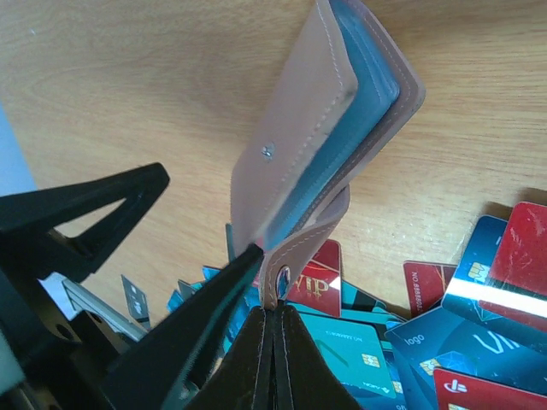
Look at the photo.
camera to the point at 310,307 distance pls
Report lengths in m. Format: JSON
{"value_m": 0.23}
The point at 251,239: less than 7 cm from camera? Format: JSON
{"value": false}
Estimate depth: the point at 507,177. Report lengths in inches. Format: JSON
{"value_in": 5}
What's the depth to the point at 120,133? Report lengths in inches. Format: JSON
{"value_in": 12}
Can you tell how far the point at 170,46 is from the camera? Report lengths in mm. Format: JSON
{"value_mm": 218}
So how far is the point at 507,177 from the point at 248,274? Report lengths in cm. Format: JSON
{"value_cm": 11}
